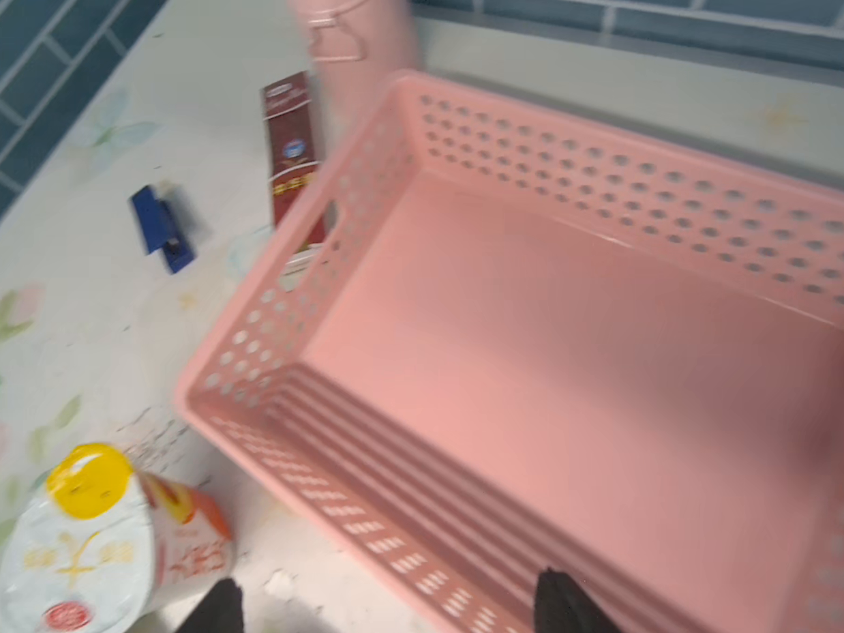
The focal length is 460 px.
Q: If a background remover erased everything farther away than the nearer of the blue clip and the yellow-topped lid, would the blue clip survive?
A: No.
Q: To grab the blue clip, should the operator jog the gripper to the left or right, as seen in the camera image?
A: Left.
Q: To centre the blue clip in the photo, should the blue clip be slid left or right, as seen from the camera?
A: Right.
Q: If an editor dragged the two together until they overlapped, respecting occlusion by depth, which of the blue clip or the yellow-topped lid would get covered?
A: The blue clip.
Q: Would an arrow drawn from the gripper pointing toward the yellow-topped lid aim to the right or left?
A: Left.
